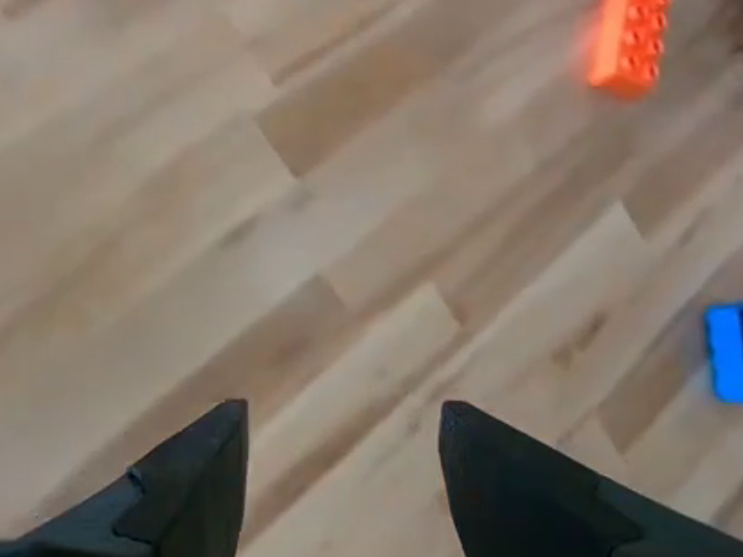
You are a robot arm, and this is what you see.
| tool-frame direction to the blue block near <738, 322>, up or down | Down. |
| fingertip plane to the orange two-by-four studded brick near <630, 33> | 29.5 cm. |
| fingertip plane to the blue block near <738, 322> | 26.2 cm. |
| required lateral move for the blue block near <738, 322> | Right. |
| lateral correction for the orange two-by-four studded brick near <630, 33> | Right. |
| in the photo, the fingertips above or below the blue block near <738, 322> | Below. |
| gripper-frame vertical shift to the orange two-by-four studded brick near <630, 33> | 10.5 cm up. |
